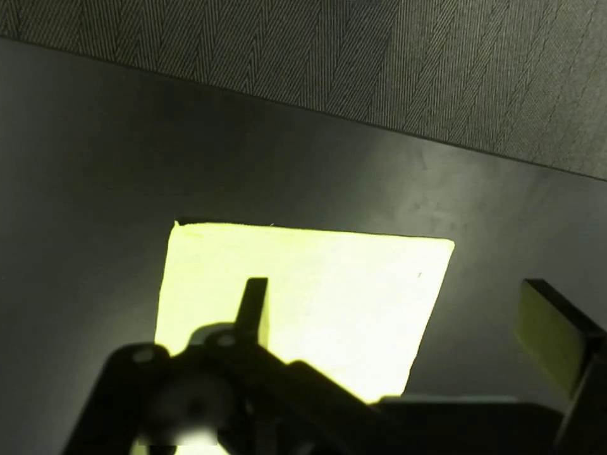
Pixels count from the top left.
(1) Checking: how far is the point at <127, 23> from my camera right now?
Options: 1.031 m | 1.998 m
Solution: 1.031 m
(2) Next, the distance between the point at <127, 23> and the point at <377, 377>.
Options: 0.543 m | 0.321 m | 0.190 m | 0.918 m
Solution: 0.918 m
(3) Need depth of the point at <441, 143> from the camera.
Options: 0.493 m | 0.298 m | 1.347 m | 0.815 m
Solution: 0.493 m
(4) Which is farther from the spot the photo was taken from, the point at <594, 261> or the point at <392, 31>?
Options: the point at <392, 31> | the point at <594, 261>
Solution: the point at <392, 31>
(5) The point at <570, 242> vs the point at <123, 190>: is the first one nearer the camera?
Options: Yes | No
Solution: No
